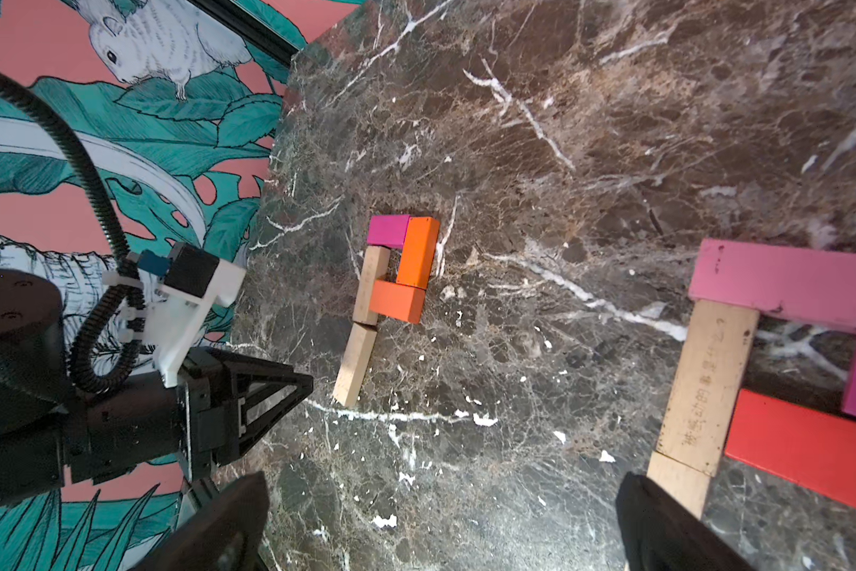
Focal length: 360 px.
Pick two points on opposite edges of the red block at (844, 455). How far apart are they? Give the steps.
Real size ≈ 2.9 cm
Edge pixels: (831, 497), (855, 421)
Size in the image = √((855 − 831)² + (497 − 421)²) = 80 px
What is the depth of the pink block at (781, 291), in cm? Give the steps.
Real size ≈ 3.0 cm
Edge pixels: (777, 317), (789, 247)
Size in the image = √((789 − 777)² + (317 − 247)²) = 71 px
Distance = focal length × real size / size in the image = 360 × 3.0 / 71 = 15.2 cm
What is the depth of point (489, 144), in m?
0.312
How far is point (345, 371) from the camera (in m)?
0.366
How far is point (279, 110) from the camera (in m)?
0.720
